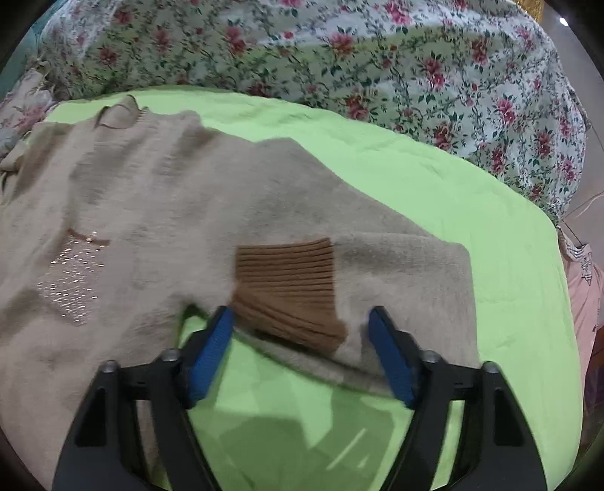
Give me the depth of the spot at pixel (238,220). (Unit: cm) No need to be exact. Just the number. -> 18
Can you tell how far the spot at pixel (230,110) is from the camera (cm)? No need to be exact. Just the number. -> 28
Kindly provide the distance between the spot at pixel (431,265) and the spot at pixel (230,110). (Unit: cm) No need to be exact. Just the number. -> 31
Compare the depth of the spot at pixel (431,265) and the spot at pixel (253,331); which is closer to the camera? -> spot at pixel (253,331)
